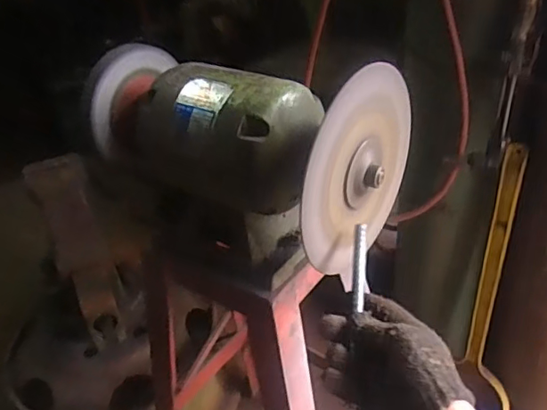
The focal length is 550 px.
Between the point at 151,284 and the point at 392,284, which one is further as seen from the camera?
the point at 392,284

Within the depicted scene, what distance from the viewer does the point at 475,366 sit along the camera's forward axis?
3.780 ft

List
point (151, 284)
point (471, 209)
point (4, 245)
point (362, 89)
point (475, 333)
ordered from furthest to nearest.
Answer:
point (4, 245) > point (475, 333) > point (471, 209) > point (151, 284) > point (362, 89)

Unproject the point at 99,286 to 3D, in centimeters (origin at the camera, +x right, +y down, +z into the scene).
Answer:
(-32.7, 15.3, 103.1)

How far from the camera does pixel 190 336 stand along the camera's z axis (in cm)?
124.4

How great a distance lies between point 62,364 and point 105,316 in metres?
0.203

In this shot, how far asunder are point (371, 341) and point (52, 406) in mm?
940

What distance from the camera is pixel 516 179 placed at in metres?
0.957

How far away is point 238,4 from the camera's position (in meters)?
1.679

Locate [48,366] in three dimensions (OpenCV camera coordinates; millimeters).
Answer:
(-466, 335, 1136)

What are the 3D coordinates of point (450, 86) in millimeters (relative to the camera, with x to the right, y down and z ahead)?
(305, -205, 948)

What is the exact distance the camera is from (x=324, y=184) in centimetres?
52.1

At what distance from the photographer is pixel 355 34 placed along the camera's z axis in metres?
0.853

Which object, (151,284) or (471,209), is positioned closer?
(151,284)

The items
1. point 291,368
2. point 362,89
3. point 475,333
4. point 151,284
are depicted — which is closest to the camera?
point 362,89

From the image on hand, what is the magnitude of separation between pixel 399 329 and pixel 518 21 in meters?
0.578

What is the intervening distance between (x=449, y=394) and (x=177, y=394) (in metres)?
0.688

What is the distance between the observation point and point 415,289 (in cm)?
116.7

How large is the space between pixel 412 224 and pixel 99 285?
641 millimetres

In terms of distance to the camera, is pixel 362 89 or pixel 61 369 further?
pixel 61 369

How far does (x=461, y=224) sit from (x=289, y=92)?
0.568 m

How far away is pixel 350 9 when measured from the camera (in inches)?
32.97

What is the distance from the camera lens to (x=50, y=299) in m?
1.292
